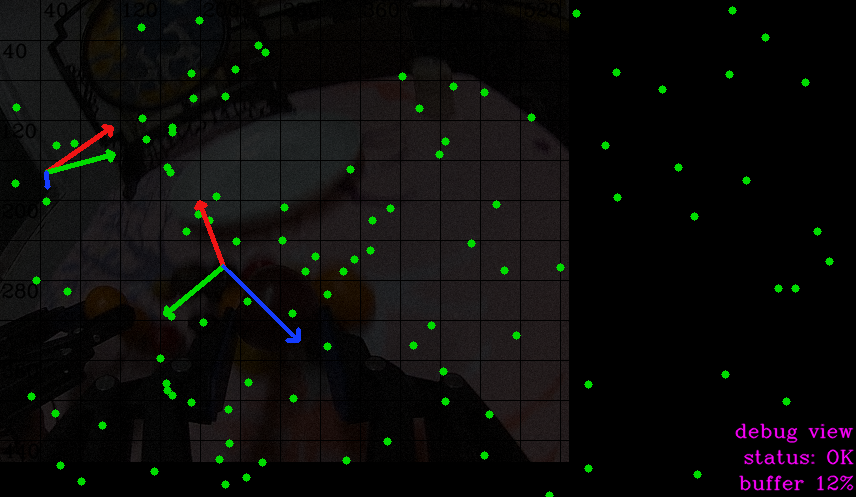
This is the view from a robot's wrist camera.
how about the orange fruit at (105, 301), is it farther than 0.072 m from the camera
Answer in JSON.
{"estimate": true}
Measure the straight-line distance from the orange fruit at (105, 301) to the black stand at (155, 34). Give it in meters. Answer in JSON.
{"estimate_m": 0.487}
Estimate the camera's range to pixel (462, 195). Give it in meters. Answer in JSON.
{"estimate_m": 0.216}
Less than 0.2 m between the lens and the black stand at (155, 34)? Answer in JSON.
{"estimate": false}
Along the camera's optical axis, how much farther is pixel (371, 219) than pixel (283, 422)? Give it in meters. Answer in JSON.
{"estimate_m": 0.101}
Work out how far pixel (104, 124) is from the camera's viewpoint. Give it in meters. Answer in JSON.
{"estimate_m": 1.167}
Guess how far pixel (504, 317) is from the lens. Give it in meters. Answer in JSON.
{"estimate_m": 0.128}
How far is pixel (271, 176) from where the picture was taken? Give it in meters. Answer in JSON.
{"estimate_m": 0.337}
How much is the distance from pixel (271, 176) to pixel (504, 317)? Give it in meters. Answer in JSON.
{"estimate_m": 0.294}
